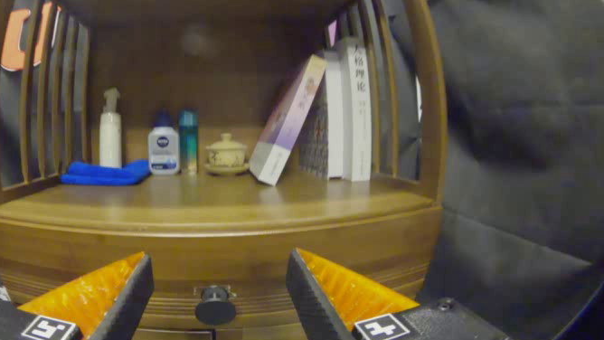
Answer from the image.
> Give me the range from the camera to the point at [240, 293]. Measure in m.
approx. 0.277 metres
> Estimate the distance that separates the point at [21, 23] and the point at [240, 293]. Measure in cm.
approx. 126.7 centimetres
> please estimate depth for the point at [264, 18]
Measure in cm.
approx. 56.0 centimetres
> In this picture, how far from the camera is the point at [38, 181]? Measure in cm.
approx. 30.2 centimetres
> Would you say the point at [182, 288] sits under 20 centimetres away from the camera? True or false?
false
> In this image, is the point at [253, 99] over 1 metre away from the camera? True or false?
false
